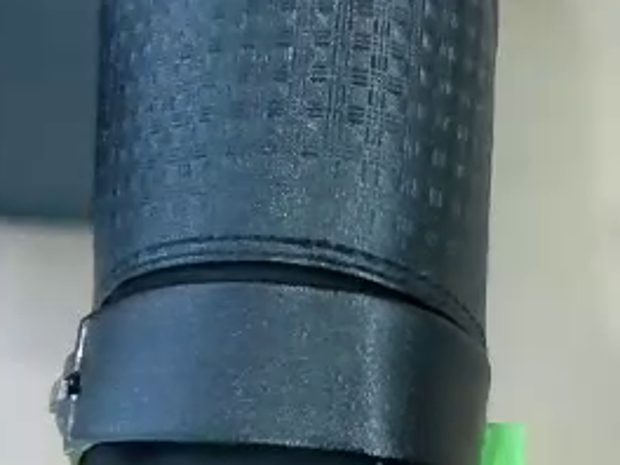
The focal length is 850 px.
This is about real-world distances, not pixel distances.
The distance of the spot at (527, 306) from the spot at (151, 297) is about 254 millimetres.
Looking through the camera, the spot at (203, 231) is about 116 millimetres away.
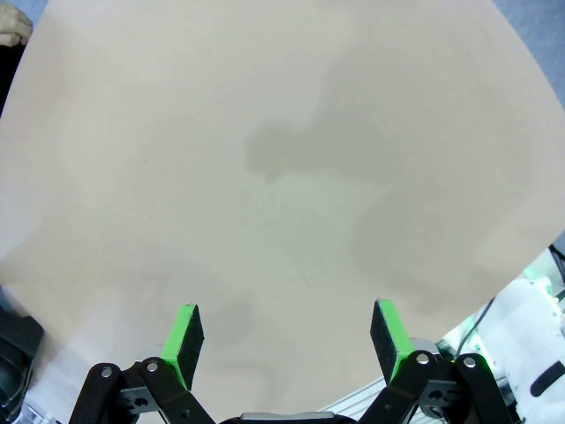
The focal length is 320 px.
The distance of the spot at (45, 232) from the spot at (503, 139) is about 530 millimetres.
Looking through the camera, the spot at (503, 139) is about 237 millimetres away.
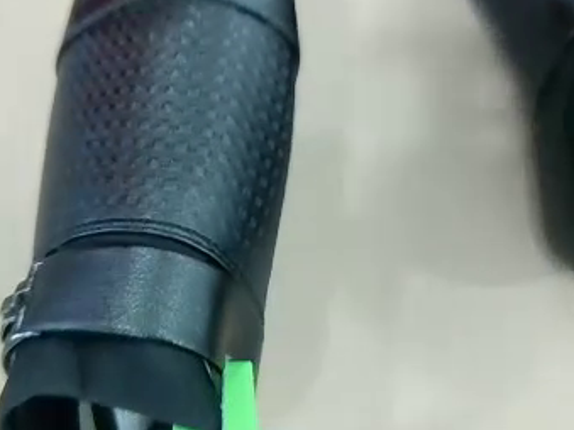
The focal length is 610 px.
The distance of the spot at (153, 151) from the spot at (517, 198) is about 239 millimetres.
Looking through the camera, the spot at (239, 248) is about 152 millimetres away.
